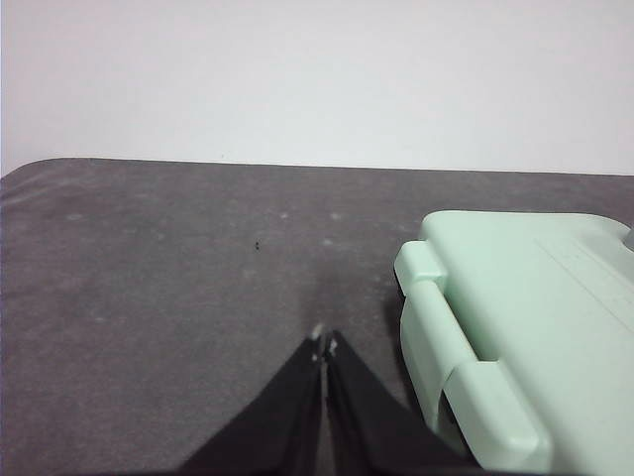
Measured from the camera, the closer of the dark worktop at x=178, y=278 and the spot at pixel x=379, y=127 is the dark worktop at x=178, y=278.
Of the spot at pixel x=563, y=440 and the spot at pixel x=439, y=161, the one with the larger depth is the spot at pixel x=439, y=161.
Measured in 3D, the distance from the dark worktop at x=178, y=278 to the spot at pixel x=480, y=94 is 53.5 centimeters.
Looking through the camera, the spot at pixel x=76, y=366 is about 30.6 centimeters away.
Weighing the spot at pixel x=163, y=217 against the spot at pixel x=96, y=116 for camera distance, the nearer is the spot at pixel x=163, y=217.
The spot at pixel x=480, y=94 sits 69.4 centimeters from the camera.
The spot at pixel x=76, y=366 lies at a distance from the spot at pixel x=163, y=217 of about 24.3 centimeters.
